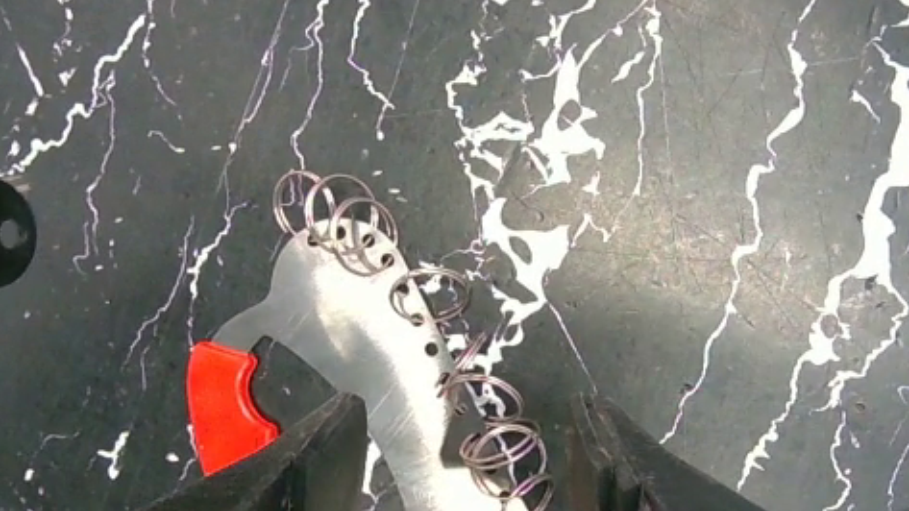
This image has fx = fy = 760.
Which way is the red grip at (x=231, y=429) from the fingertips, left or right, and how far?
Left by 8 centimeters.
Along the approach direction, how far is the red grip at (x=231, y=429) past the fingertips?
4 centimeters.
